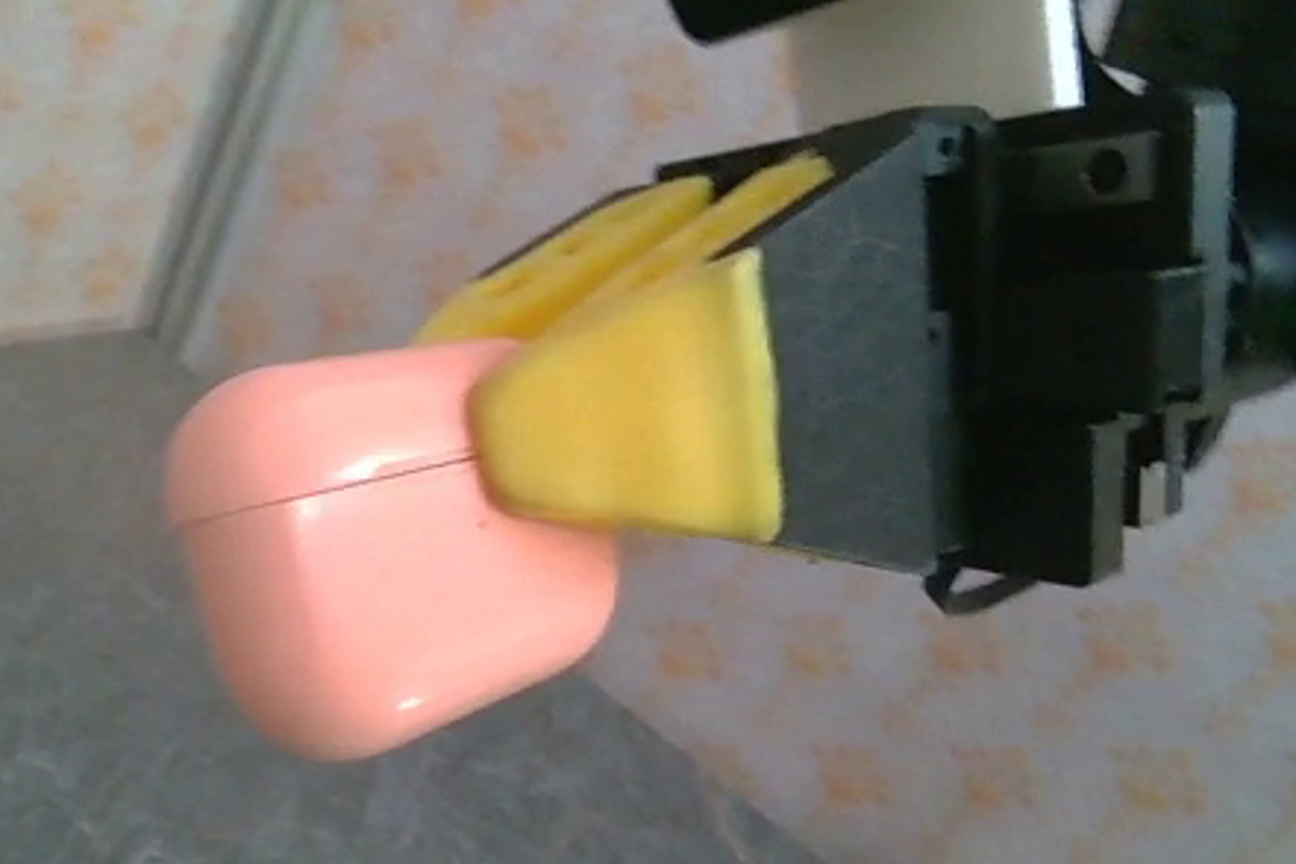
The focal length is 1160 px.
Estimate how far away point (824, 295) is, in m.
0.14
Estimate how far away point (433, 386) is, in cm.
13.2
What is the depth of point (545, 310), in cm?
15.9
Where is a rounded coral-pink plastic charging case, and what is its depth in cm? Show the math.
Position in the image: (377, 562)
Endpoints: (304, 361), (464, 711)
Size in pixels = √((464 - 304)² + (711 - 361)²) = 385 px
Real size ≈ 4.3 cm
Depth = focal length · real size / size in pixels = 1160 · 4.3 / 385 = 13.0 cm
